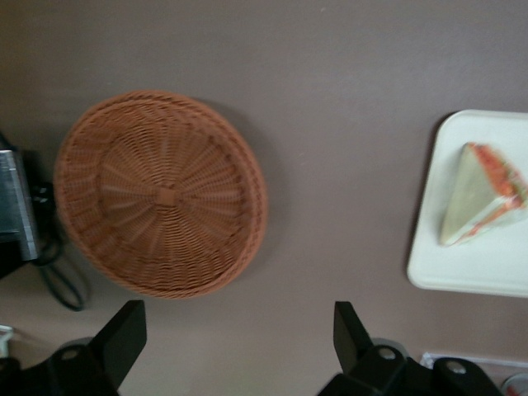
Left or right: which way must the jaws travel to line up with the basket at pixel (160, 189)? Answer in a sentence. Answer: In this image, the basket sits on the gripper's left.
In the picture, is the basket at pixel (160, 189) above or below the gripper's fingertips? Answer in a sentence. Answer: The basket at pixel (160, 189) appears above the gripper's fingertips in the picture.
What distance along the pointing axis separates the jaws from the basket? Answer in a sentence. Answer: Measured along the approach axis, the fingertips are short of the basket by 316 millimeters.
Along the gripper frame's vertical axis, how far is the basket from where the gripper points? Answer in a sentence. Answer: To line the gripper up with the basket in its own frame, it must move 20 millimeters up.
